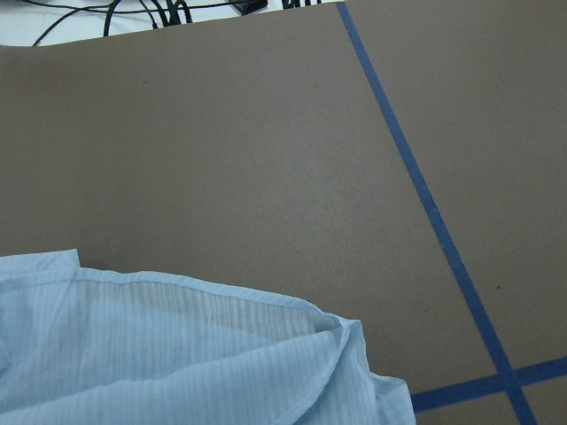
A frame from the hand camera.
Has pixel [108, 227] got more than 25 centimeters of space between it and the camera? Answer yes or no.
Yes
How far away from the viewer does pixel [55, 84] sit?
39.5 centimeters
For this image, determine the depth of pixel [342, 166].
33.9 centimeters
What is the distance between the camera and pixel [451, 342]?
26.4 centimeters
camera to pixel [218, 151] distance pls
35.0 centimeters
What distance is there between pixel [112, 269] and pixel [108, 227]?
3.6 centimeters
Which sits in front relative to the camera, pixel [253, 66] or pixel [112, 269]?
Pixel [112, 269]
Checking: how far is pixel [253, 66] from pixel [451, 342]?
29.9 centimeters
